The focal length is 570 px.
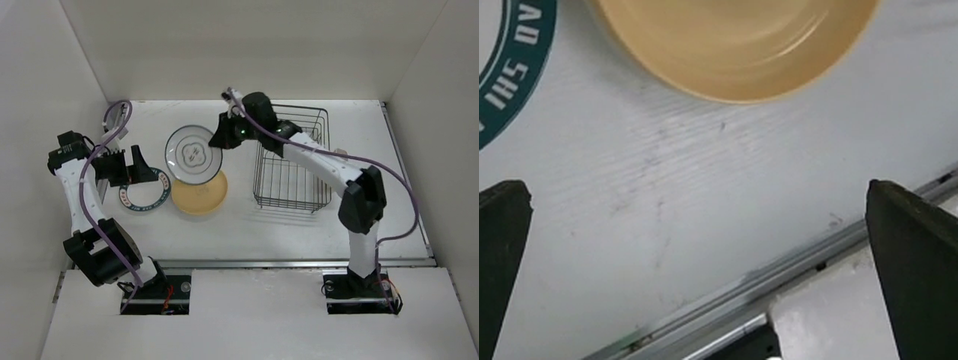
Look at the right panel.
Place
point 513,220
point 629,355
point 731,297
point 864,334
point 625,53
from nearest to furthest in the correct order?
point 513,220
point 625,53
point 629,355
point 731,297
point 864,334

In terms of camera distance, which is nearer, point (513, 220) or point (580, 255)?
point (513, 220)

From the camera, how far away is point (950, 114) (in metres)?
0.496

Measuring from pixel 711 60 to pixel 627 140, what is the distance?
0.069 m

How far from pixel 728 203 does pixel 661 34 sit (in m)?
0.131

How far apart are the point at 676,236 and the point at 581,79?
0.407ft

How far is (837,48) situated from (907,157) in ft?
0.548

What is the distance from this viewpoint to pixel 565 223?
13.31 inches

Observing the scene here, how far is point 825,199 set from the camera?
0.445 metres

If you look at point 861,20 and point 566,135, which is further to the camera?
point 861,20

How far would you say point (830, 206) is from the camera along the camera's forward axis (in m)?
0.450

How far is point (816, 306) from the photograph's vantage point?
1.533ft

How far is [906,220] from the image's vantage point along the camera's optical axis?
122mm

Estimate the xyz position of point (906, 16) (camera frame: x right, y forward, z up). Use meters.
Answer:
(0.147, 0.435, 0.127)

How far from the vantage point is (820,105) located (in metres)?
0.415

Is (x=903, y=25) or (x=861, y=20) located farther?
(x=903, y=25)

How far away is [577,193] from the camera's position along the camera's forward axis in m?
0.336

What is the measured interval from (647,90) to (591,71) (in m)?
0.037

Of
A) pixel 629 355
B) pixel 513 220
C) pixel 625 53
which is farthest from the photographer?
pixel 629 355

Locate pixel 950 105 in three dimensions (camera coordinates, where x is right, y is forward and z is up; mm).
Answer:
(202, 493, 65)

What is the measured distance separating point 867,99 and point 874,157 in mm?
51

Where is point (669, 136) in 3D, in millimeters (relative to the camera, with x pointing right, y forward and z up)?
(-31, 357, 28)

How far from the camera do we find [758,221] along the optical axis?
41.6 cm
